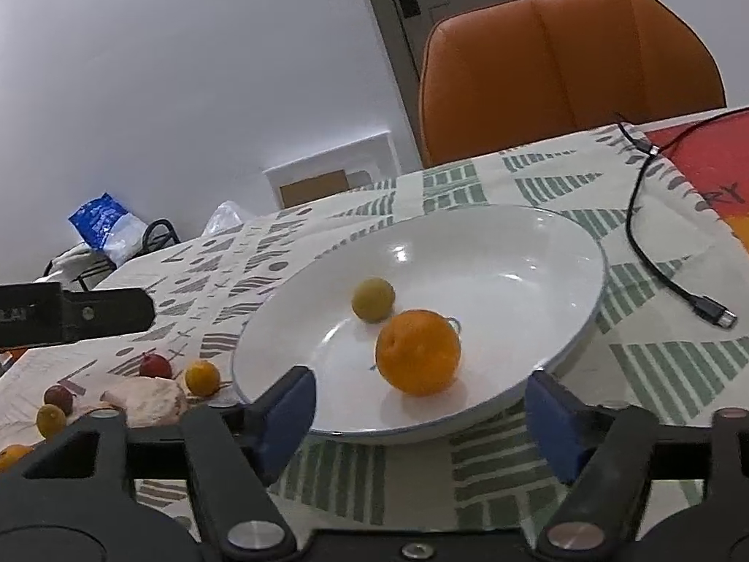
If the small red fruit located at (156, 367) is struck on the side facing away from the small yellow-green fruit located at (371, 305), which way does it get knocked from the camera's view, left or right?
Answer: right
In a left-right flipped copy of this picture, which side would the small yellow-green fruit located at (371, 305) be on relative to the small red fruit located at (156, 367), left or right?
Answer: left
